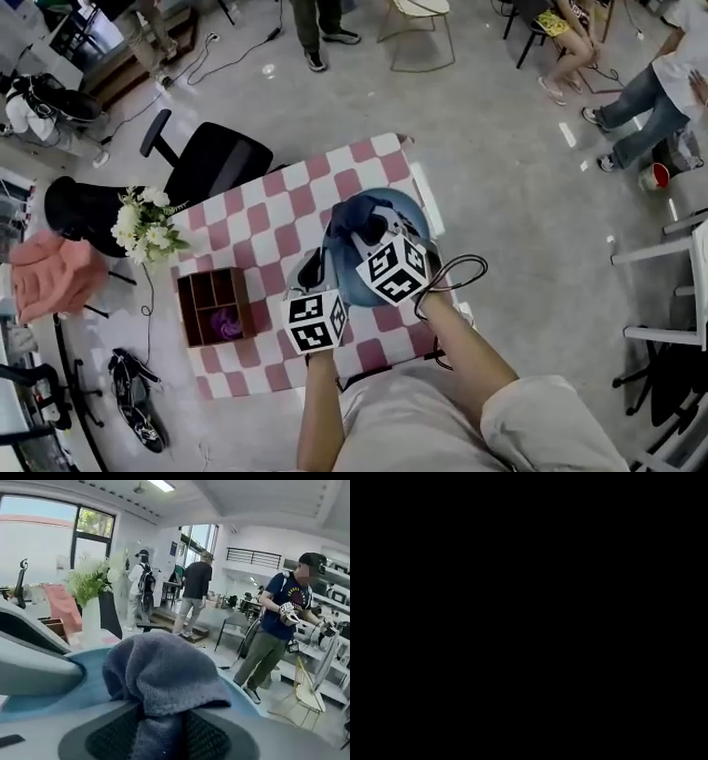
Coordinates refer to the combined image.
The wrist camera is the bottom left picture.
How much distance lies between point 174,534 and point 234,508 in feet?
7.83

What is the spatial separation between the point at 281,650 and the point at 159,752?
1.60m

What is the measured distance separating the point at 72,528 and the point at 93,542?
59.8cm

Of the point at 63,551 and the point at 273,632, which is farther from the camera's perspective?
the point at 63,551

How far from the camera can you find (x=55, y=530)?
2107 mm

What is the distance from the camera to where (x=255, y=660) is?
1.33 meters

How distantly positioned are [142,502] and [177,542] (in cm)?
192.8

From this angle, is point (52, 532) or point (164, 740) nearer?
point (164, 740)

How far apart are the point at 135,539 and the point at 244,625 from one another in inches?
131.52

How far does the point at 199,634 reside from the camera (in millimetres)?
3058

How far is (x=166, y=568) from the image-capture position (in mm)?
4575

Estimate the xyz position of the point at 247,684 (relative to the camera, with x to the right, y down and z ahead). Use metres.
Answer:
(0.929, 0.809, 1.585)

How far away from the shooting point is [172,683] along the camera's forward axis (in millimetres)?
83

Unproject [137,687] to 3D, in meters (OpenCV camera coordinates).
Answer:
(-0.024, 0.044, 0.083)

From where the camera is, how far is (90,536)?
2.72 meters

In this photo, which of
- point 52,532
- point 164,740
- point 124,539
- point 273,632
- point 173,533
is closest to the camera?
point 164,740

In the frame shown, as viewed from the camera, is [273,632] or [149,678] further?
[273,632]

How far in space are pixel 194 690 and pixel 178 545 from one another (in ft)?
17.34

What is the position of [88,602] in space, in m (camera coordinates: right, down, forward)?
(-0.304, -0.067, 0.448)

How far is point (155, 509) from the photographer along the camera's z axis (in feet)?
10.35

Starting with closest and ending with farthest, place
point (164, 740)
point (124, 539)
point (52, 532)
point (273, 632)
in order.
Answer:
point (164, 740) → point (273, 632) → point (52, 532) → point (124, 539)

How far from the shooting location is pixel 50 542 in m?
2.11

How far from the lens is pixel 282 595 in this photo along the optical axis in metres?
1.14
